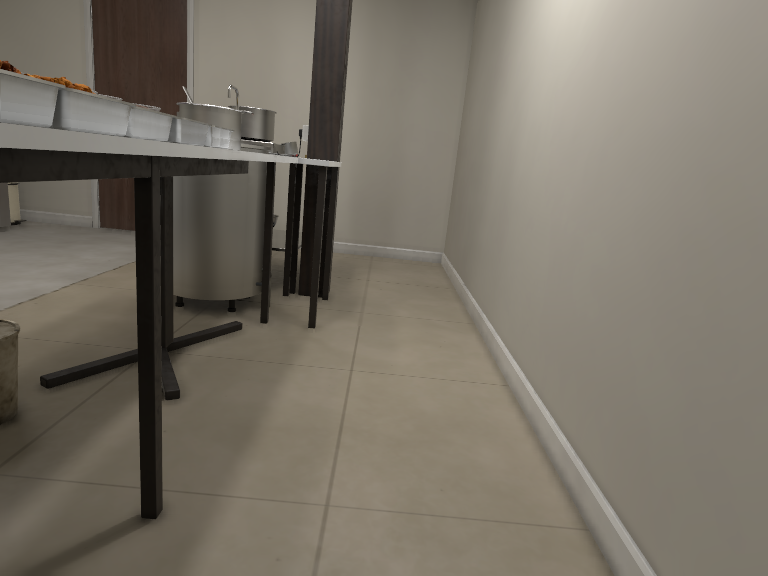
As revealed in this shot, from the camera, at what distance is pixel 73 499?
1097mm

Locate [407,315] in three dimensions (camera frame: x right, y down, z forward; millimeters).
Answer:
(133, 156, 2753)

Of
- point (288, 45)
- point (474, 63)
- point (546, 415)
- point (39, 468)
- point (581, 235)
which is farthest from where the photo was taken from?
point (288, 45)

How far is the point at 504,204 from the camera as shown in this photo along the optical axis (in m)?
2.382

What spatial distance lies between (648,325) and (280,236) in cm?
265.9

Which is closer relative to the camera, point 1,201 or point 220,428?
point 220,428

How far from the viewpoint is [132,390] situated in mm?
1604

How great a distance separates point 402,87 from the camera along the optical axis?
4114 millimetres

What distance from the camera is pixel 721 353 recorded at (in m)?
0.812

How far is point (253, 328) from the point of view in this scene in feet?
7.518

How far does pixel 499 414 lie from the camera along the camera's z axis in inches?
67.13

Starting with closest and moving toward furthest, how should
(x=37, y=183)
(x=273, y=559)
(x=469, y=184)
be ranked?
(x=273, y=559) → (x=469, y=184) → (x=37, y=183)

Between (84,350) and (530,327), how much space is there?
1.699m

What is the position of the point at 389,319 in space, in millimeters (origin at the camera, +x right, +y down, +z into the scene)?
(30, 172, 2646)

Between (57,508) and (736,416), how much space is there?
1337 millimetres

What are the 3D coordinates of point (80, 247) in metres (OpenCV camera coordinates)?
(-2.237, -0.298, 3.578)

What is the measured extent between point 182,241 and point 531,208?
160.3 centimetres

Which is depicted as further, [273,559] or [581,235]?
[581,235]

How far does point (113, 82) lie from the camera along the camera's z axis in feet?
13.535

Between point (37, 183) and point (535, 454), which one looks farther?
point (37, 183)

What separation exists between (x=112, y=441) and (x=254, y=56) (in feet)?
11.918

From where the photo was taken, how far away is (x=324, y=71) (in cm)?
262.2

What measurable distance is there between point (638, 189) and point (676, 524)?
0.708 m
